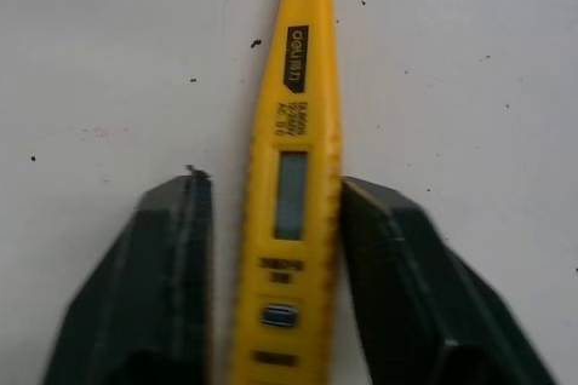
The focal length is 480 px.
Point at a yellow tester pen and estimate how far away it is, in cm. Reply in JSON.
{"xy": [280, 356], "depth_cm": 8.6}
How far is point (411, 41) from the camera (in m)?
0.109
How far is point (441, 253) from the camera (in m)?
0.068
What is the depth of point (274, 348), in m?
0.087
